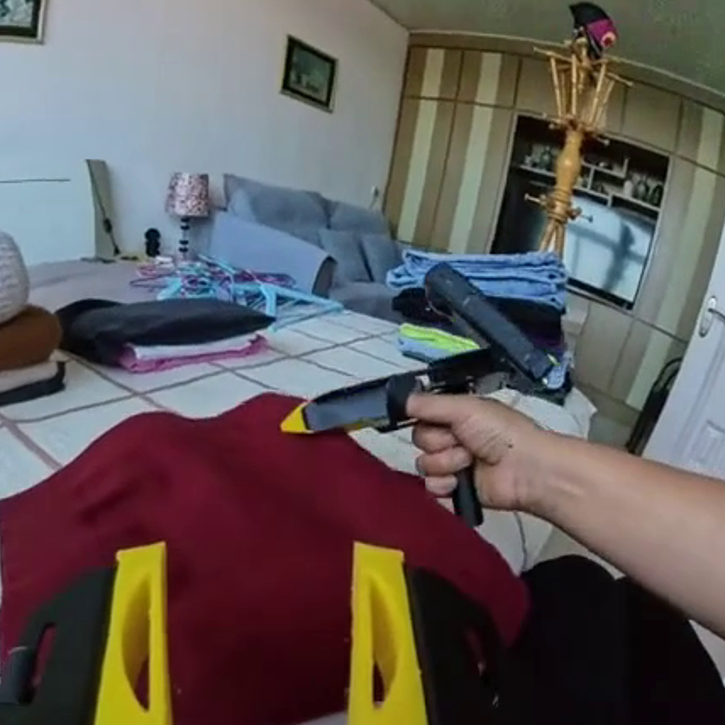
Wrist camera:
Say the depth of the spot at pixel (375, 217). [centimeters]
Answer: About 432.8 centimeters from the camera.
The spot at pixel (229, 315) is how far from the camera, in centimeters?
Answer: Around 84.9 centimeters.
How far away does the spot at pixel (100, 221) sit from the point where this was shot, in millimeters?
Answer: 2387 millimeters from the camera.
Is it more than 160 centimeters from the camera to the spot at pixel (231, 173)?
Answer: yes
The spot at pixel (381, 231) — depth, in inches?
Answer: Depth: 172.5 inches.
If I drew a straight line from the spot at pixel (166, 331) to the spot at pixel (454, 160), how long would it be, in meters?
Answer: About 4.382 meters, straight-line.
